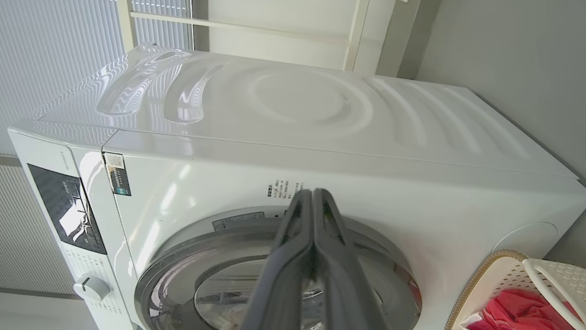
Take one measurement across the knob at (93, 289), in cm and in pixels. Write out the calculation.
Actual size: about 5.4 cm
Edge pixels: (77, 280), (104, 296)
Size in pixels = sqrt((104 - 77)^2 + (296 - 280)^2) = 31 px
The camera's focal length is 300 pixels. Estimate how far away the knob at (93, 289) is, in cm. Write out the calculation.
Distance from the camera = focal length * actual size / size in pixels = 300 * 5.4 / 31 = 52.3 cm
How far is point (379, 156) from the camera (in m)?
0.454
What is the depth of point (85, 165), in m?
0.401
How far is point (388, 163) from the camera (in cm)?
43.9
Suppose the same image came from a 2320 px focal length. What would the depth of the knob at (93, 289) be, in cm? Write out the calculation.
Distance from the camera = focal length * actual size / size in pixels = 2320 * 5.4 / 31 = 404.1 cm
